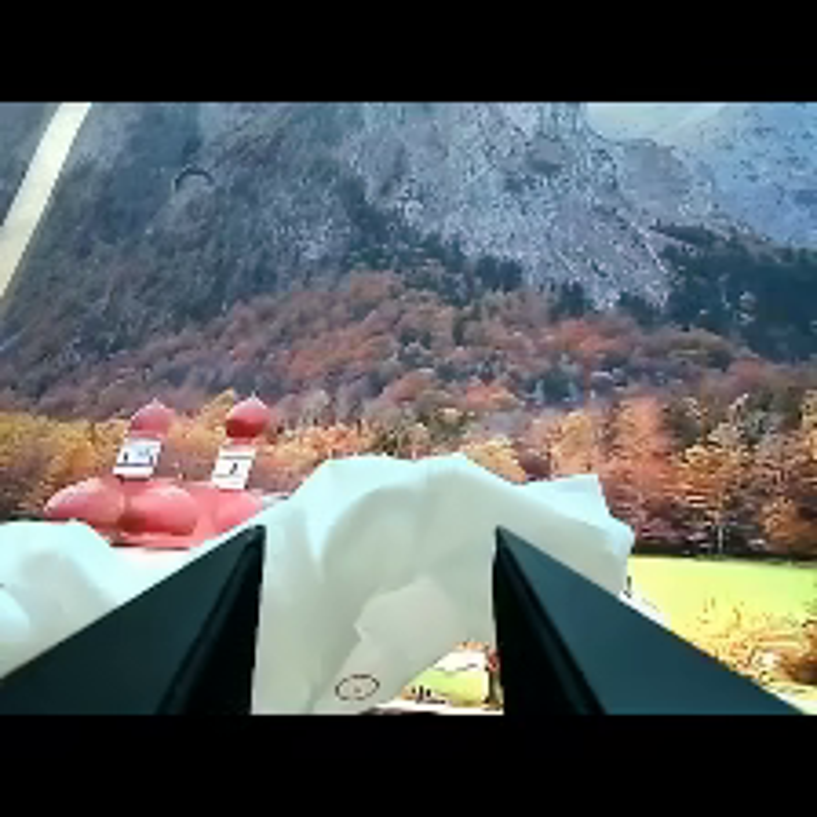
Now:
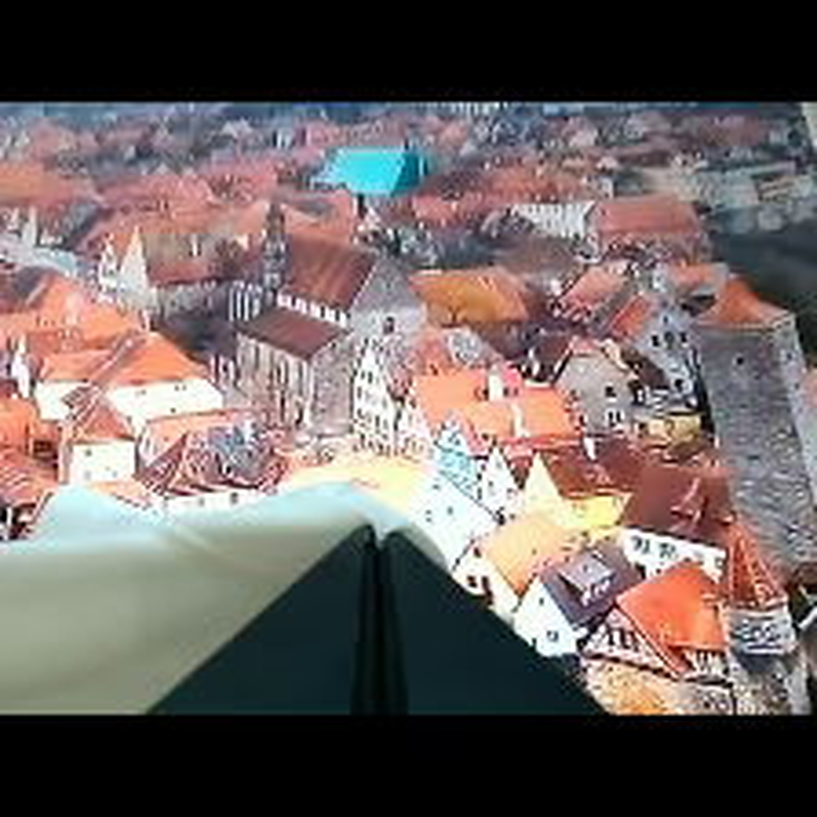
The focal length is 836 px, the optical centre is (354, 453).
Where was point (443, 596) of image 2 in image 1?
on the gripper
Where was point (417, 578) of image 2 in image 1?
on the gripper
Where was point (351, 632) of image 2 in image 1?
on the gripper
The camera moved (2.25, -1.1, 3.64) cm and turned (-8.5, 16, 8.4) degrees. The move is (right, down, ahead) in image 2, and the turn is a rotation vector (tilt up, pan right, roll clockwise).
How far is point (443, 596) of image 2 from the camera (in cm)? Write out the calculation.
In image 1: it moves with the camera, so can't triangulate
Estimated depth ≈ 13.1 cm
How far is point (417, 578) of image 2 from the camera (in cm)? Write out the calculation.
In image 1: it moves with the camera, so can't triangulate
Estimated depth ≈ 13.9 cm
